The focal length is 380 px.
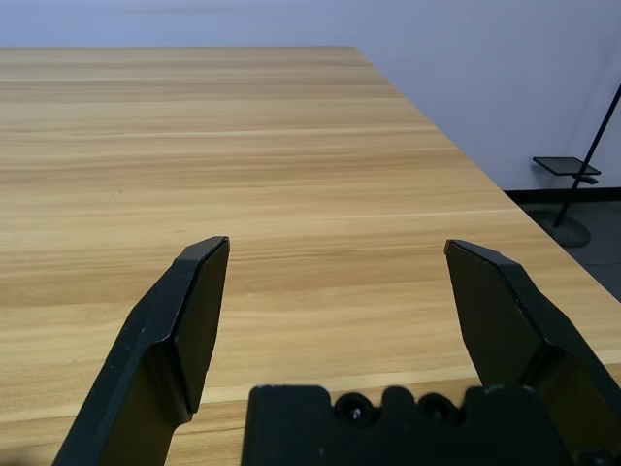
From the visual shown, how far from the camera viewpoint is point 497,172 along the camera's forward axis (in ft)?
4.901

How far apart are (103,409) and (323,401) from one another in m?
0.038

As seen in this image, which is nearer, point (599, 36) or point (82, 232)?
point (82, 232)

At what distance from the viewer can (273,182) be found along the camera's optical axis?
387 millimetres

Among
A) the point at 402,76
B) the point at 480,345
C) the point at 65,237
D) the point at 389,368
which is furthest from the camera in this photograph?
the point at 402,76

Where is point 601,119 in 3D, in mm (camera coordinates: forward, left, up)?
(1430, -1112, 424)

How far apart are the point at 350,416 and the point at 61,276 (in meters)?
0.284

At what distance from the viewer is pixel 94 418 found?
0.207 ft

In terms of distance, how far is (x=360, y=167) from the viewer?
423 mm

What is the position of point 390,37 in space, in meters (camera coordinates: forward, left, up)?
(1.100, -0.244, 0.564)

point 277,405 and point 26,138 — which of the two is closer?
point 277,405

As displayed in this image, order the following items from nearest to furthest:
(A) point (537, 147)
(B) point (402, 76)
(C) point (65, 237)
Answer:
1. (C) point (65, 237)
2. (B) point (402, 76)
3. (A) point (537, 147)

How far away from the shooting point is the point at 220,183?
377 millimetres

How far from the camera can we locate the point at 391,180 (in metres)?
0.406

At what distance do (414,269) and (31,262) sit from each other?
0.294 meters

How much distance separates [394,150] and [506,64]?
3.455ft

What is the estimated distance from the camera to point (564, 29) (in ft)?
3.953

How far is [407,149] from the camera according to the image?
466 mm

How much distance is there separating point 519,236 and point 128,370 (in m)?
0.350

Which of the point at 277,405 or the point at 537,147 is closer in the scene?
the point at 277,405

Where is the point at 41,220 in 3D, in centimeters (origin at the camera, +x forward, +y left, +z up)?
(32.7, 22.9, 1.0)

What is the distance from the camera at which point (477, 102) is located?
4.255 feet

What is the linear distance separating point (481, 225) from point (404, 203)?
0.073 metres
